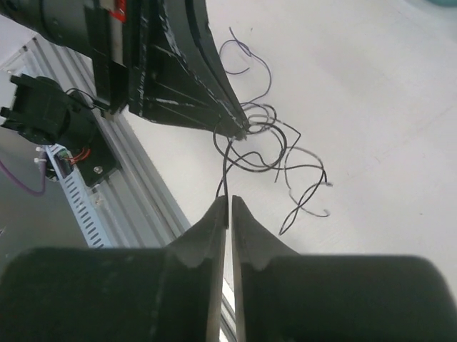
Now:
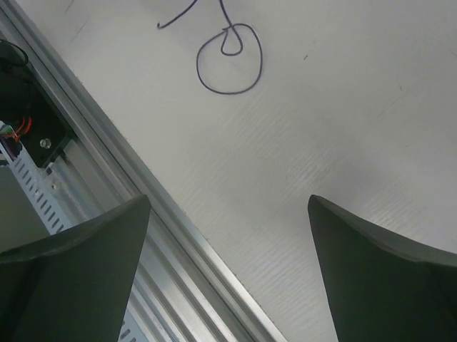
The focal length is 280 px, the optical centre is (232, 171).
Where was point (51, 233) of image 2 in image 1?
[86, 238]
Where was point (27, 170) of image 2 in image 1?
[75, 187]
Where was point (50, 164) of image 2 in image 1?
[96, 185]
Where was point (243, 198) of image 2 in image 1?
hidden
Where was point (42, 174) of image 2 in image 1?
[88, 191]
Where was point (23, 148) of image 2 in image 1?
[75, 169]
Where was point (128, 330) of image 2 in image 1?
hidden
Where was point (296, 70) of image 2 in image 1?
[286, 152]
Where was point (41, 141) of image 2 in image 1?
[95, 167]
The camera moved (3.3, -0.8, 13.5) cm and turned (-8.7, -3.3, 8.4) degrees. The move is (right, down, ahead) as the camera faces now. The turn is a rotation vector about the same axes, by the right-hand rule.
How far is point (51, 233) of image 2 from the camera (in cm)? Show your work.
Same point in image 1: (86, 238)
Lens distortion: too large to triangulate
Depth: about 36.4 cm
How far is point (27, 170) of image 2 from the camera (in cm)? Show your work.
Same point in image 1: (75, 187)
Lens distortion: too large to triangulate
Depth: about 38.3 cm
